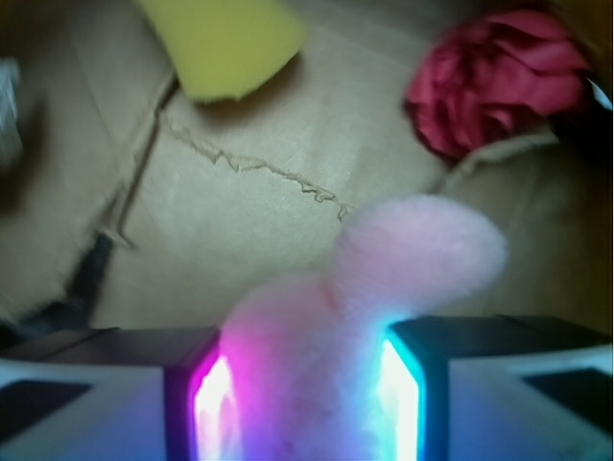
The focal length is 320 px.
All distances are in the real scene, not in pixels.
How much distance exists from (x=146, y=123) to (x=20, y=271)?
77mm

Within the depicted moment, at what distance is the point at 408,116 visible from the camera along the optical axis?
0.128 meters

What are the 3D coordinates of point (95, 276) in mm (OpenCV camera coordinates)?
(-76, 16, 119)

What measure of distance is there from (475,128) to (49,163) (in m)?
0.157

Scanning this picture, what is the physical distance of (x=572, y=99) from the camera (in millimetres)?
84

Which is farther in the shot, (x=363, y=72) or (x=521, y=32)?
(x=363, y=72)

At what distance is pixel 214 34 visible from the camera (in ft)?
0.290

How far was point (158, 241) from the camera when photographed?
0.122 meters

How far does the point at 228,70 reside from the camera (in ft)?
0.315

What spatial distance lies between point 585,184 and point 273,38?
0.450 ft

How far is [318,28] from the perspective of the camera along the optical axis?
0.123m

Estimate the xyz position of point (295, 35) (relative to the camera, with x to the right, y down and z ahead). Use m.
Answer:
(0.001, -0.064, 0.099)

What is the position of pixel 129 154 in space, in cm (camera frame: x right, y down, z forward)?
(-6.2, -3.1, 11.8)

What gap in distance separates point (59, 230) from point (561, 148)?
208mm

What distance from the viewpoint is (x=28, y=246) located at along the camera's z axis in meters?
0.117

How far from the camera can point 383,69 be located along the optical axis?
126 millimetres

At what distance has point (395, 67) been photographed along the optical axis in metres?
0.126

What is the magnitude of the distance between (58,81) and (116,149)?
0.036 m

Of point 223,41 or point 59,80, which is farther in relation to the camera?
point 59,80

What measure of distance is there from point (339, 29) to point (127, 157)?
3.84 inches

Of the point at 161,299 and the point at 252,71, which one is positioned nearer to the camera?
the point at 252,71
